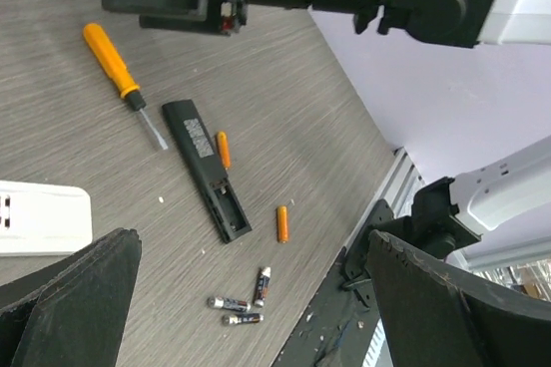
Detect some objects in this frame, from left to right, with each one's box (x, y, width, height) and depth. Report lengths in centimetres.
orange screwdriver: [83, 23, 85, 127], 34.8 cm
black battery: [208, 296, 43, 17], 34.6 cm
orange battery: [216, 132, 15, 38], 42.7 cm
black battery: [223, 313, 41, 13], 36.4 cm
black battery: [254, 267, 18, 40], 39.8 cm
orange battery: [276, 205, 13, 38], 45.5 cm

